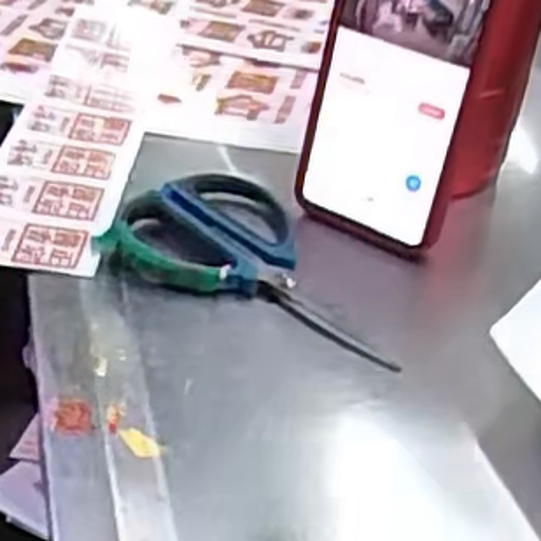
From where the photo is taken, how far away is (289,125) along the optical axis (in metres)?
0.636

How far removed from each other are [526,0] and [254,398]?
226 millimetres

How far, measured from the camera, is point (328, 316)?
1.598 ft

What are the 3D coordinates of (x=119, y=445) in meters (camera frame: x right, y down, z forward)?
(-0.060, 0.070, 0.416)

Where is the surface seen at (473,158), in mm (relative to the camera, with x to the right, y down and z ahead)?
(104, -57, 545)

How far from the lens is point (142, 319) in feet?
1.583

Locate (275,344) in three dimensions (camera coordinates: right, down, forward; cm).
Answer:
(0.2, 3.3, 47.4)

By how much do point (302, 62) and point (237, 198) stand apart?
0.608 ft

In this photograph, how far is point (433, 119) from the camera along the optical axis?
1.666 ft

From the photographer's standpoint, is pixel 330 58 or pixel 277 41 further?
pixel 277 41

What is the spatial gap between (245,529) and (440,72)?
0.236m

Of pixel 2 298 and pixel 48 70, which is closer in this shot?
pixel 48 70

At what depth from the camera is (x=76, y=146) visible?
1.952ft

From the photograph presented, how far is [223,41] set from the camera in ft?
2.399

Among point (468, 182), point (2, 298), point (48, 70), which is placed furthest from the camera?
point (2, 298)

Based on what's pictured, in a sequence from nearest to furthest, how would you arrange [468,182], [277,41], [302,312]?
[302,312] → [468,182] → [277,41]

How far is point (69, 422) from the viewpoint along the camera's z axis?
0.424 m

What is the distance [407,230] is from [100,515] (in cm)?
22.9

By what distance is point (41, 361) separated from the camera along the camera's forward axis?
45.2 cm

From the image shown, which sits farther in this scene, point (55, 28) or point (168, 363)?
point (55, 28)

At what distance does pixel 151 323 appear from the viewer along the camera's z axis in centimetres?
48.2

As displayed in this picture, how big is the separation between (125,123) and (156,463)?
26.1 cm

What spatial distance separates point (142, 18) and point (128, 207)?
0.872 ft
